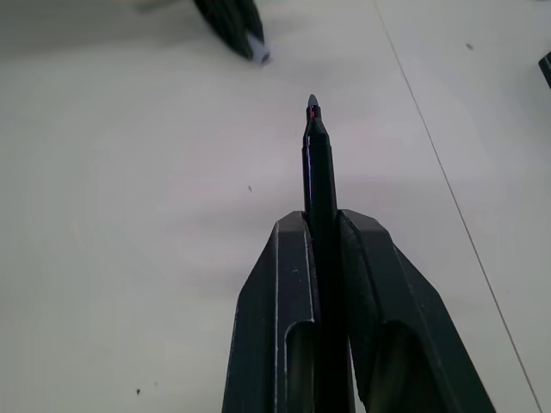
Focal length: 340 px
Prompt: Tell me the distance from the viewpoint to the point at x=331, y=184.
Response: Estimated at 0.095 m.

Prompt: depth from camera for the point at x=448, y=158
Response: Roughly 0.272 m from the viewpoint.

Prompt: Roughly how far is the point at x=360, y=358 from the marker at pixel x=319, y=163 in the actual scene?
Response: Best guess: 0.052 m.

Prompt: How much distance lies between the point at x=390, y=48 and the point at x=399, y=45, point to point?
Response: Straight line: 0.013 m.

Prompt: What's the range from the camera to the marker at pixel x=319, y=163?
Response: Somewhere near 0.097 m.

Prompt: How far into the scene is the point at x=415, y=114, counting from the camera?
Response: The depth is 0.287 m.

